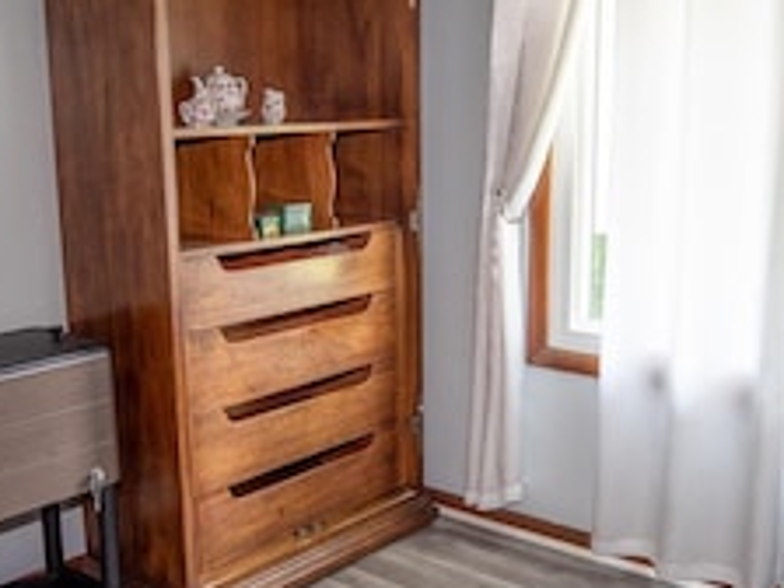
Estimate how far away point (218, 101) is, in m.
2.842
